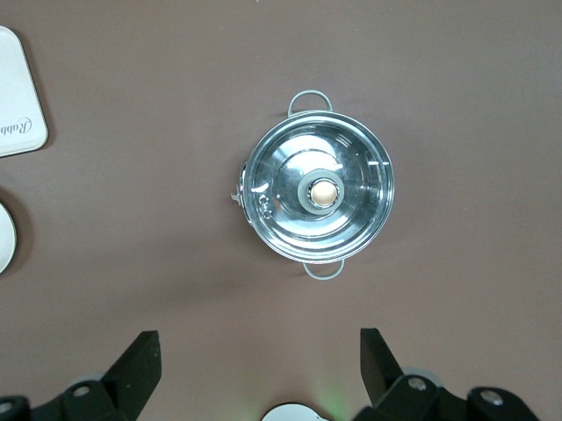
<question>Find the distance between the surface at (469, 53) and the surface at (96, 315). Report lengths in centimeters. Tell me briefly.</question>
<answer>Looks like 90 centimeters.</answer>
<question>how far is the surface at (190, 177) from the surface at (407, 49) in real life
Report lengths in centimeters. Tell me briefly.</question>
<answer>Around 48 centimeters.</answer>
<question>Estimate the distance between the camera and the surface at (469, 53). Report lengths in centimeters. Answer in a sentence.</question>
<answer>The camera is 64 centimeters from the surface at (469, 53).</answer>
<question>I want to know how far the surface at (159, 121) is from the camera. Report lengths in centimeters. Tell me briefly.</question>
<answer>Estimated at 64 centimeters.</answer>
<question>Range to the surface at (190, 177)? Report lengths in centimeters. Answer in a sentence.</question>
<answer>I'd estimate 66 centimeters.</answer>
<question>The surface at (159, 121) from the surface at (293, 199), distance? Report lengths in centimeters. Tell me briefly.</question>
<answer>About 30 centimeters, straight-line.</answer>
